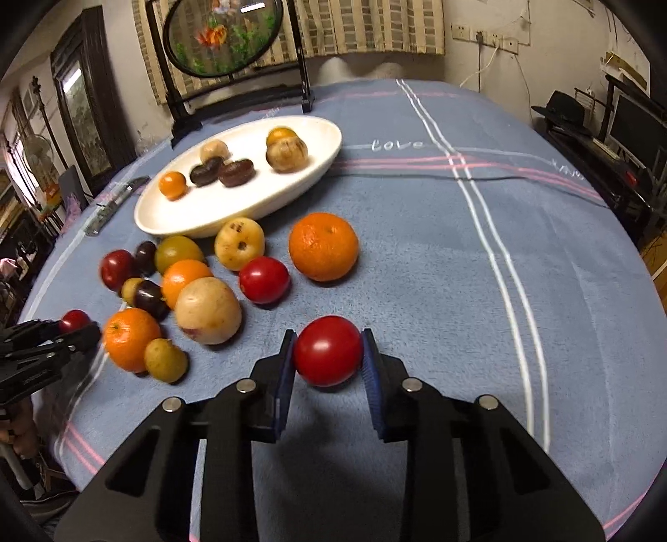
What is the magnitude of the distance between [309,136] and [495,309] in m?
0.286

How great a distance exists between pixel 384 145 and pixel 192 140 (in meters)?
0.435

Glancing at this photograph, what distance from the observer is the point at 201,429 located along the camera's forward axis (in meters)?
0.060

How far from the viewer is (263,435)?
62 millimetres

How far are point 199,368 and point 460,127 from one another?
41.1cm

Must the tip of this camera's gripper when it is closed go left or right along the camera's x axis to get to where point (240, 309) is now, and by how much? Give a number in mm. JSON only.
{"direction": "left", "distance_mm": 54}

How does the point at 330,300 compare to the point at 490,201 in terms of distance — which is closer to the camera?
the point at 330,300

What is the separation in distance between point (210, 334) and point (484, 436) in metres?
0.134

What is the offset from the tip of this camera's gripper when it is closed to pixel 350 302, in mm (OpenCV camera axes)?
(11, -18, 23)

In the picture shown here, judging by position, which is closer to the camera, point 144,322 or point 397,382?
point 397,382

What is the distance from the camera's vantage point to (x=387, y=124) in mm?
321

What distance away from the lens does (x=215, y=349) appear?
143 millimetres

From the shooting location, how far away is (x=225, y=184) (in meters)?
0.256

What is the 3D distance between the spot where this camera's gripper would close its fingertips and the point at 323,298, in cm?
3.5

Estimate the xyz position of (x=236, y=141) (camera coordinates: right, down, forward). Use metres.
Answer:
(-0.141, -0.198, 0.333)

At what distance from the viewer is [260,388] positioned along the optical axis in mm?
74

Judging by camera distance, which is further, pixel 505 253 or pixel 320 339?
pixel 505 253

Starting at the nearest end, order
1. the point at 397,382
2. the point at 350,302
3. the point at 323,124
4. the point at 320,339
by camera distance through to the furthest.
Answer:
the point at 397,382, the point at 320,339, the point at 350,302, the point at 323,124

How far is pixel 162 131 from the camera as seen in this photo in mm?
1146

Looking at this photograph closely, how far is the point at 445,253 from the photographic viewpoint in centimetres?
16.6

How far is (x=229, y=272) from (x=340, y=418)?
0.130 meters

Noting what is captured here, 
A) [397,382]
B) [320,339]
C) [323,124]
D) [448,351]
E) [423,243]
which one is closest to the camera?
[397,382]

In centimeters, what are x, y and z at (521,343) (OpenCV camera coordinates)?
(10.9, 4.1, 11.2)

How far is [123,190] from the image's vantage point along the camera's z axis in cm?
36.3

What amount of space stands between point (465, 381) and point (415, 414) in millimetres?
65

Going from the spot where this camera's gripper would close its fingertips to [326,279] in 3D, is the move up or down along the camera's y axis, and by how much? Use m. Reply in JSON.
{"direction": "up", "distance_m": 0.032}

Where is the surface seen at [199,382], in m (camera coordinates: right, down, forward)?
(-0.078, 0.066, 0.129)
